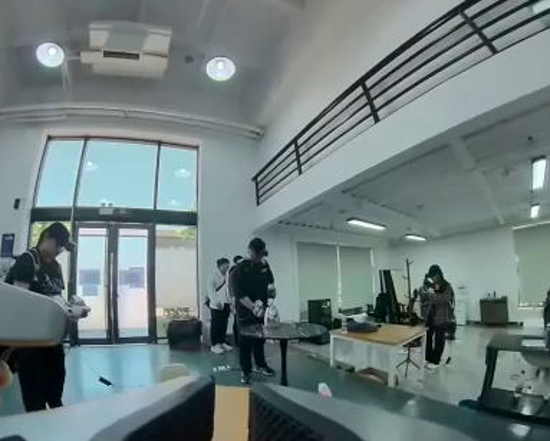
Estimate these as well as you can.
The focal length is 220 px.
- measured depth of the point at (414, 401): 1.5 m
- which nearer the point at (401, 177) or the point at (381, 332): the point at (381, 332)
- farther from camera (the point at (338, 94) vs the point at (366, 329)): the point at (338, 94)
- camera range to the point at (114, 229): 3.5 m
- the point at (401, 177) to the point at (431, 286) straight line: 1.6 m
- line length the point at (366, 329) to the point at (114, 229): 4.6 m
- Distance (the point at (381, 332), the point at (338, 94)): 3.4 m
